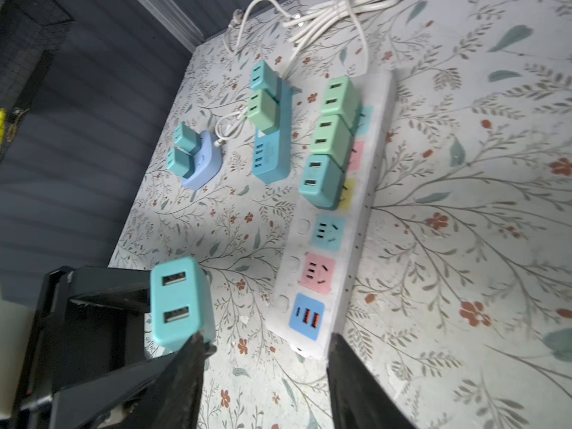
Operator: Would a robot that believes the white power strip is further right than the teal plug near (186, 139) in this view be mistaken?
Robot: no
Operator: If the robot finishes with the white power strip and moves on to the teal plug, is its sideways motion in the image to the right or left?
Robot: left
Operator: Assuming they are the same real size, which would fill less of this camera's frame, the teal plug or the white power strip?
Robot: the teal plug
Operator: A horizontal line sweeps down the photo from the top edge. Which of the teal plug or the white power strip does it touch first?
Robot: the teal plug
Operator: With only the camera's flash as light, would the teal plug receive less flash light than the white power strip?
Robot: yes
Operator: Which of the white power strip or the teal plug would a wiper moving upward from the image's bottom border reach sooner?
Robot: the white power strip
